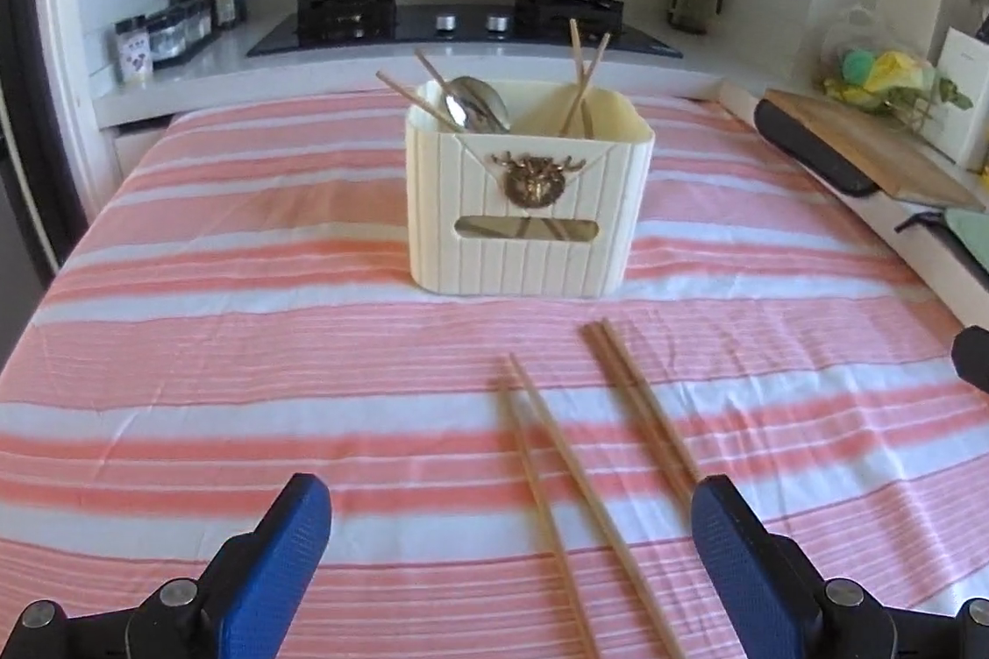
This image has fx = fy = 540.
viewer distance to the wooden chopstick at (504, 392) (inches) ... 13
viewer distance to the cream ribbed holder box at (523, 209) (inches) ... 14
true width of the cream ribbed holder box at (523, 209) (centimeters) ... 15
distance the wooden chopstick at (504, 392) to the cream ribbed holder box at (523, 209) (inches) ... 5
